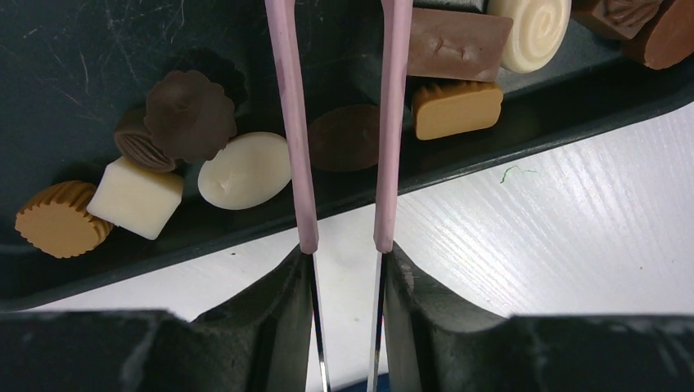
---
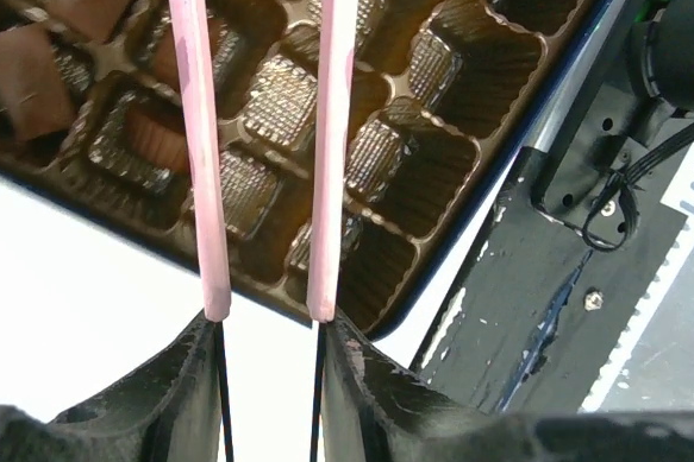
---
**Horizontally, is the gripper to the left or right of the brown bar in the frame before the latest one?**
left

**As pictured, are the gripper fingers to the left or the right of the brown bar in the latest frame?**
right

